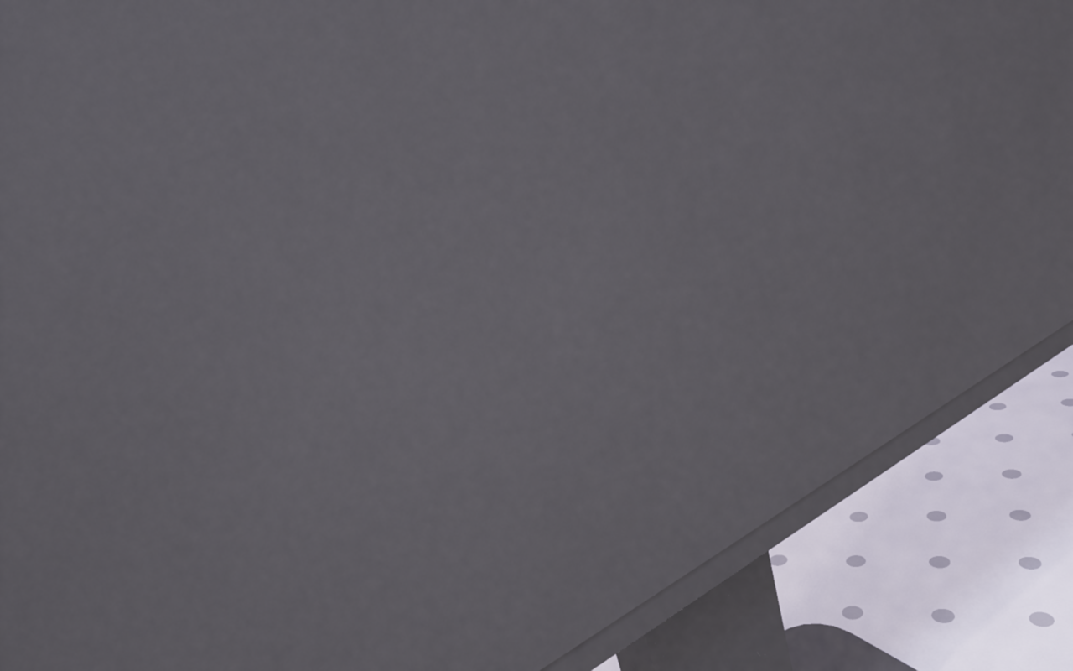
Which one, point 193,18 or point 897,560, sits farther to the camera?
point 897,560

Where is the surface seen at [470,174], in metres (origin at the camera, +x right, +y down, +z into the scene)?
(-0.016, -0.039, 0.207)

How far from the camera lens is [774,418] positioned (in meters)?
0.274

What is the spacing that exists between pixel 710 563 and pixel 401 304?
135 millimetres

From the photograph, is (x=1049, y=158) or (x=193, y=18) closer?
(x=193, y=18)

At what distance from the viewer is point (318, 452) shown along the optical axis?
200mm

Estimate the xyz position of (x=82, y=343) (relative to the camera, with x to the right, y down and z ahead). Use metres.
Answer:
(-0.090, 0.002, 0.171)

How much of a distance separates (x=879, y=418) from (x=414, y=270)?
18.2 centimetres

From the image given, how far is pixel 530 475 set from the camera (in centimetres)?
23.0

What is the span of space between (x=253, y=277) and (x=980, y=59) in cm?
25.3

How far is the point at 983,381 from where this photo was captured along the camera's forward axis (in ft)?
1.078

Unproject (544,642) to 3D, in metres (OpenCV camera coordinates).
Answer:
(0.002, 0.086, 0.242)

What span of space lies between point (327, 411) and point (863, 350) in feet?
0.598

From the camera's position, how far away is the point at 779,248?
0.262 m

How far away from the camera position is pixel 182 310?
0.589 feet

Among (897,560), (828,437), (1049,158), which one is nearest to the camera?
(828,437)

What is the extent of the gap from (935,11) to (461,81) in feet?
0.566

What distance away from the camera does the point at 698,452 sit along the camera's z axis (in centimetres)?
26.0

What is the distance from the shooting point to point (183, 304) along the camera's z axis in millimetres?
179

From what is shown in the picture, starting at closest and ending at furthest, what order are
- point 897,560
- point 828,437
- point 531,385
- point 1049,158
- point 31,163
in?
point 31,163
point 531,385
point 828,437
point 1049,158
point 897,560

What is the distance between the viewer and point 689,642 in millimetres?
286

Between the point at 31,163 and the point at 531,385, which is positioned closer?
the point at 31,163

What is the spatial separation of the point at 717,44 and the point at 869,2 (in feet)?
0.205
